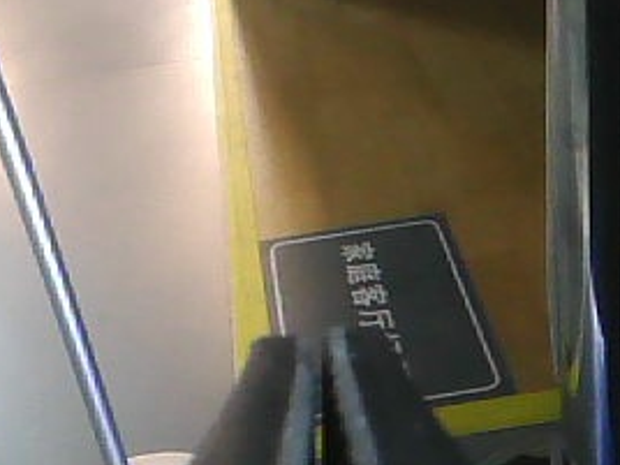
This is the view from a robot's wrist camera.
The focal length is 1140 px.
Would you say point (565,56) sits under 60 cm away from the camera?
No
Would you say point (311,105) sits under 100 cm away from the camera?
No
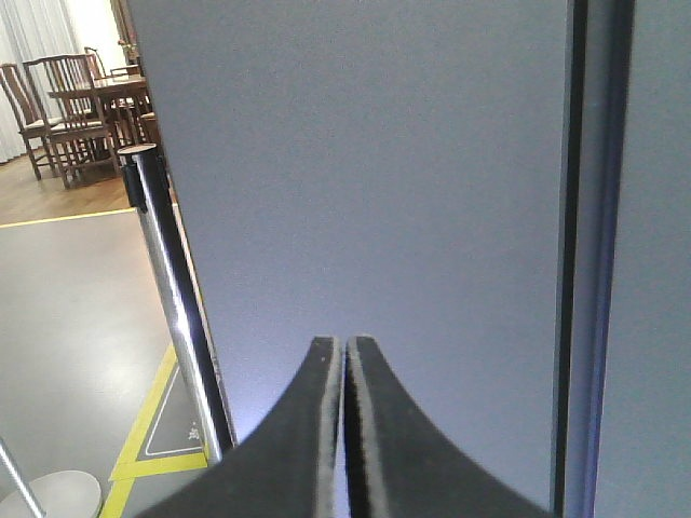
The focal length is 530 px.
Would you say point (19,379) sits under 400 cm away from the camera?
Yes
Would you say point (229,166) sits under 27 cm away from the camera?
No
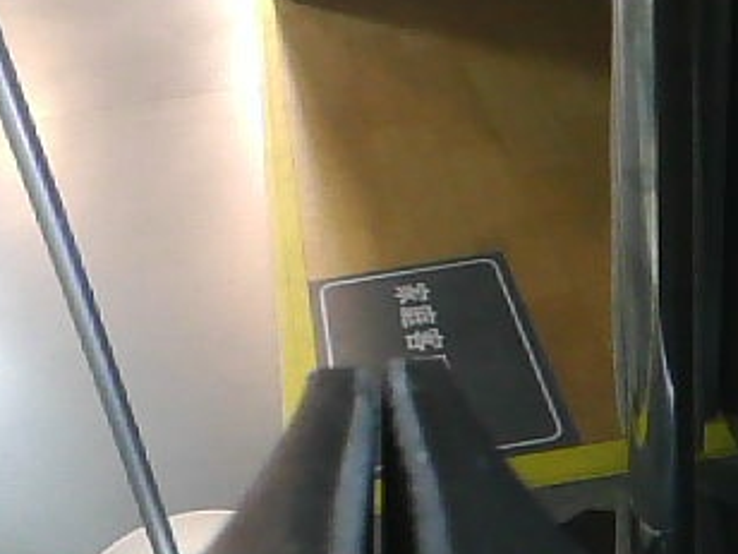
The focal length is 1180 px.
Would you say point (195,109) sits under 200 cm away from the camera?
No
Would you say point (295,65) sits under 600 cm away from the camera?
Yes
